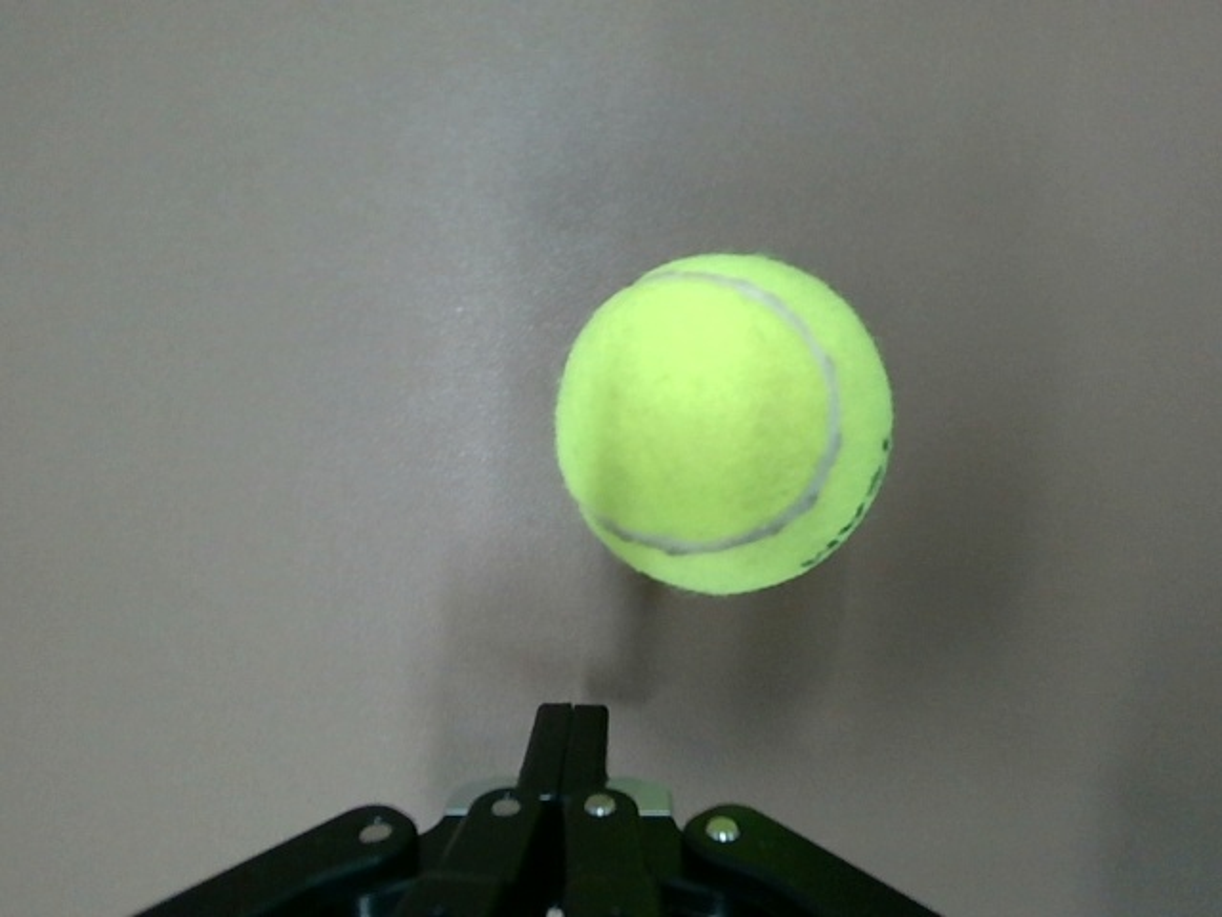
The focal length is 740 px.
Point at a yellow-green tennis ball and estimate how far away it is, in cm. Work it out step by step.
Position in the image: (722, 405)
Edges: (723, 255), (723, 593)
Apparent span = 593 - 255 = 338 px
True span ≈ 6.4 cm
Depth = focal length × true span / apparent span = 740 × 6.4 / 338 = 14.0 cm
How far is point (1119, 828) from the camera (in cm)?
18.2
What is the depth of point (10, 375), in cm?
18.3
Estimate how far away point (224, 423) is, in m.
0.18
